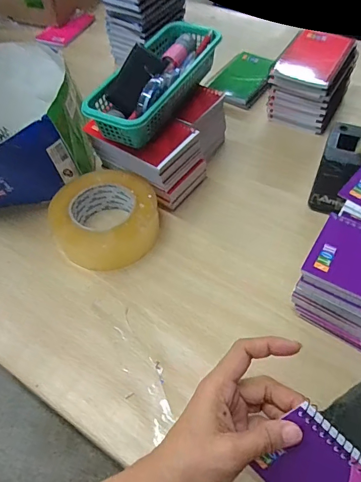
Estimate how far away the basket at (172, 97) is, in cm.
50.5
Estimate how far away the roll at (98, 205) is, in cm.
49.3
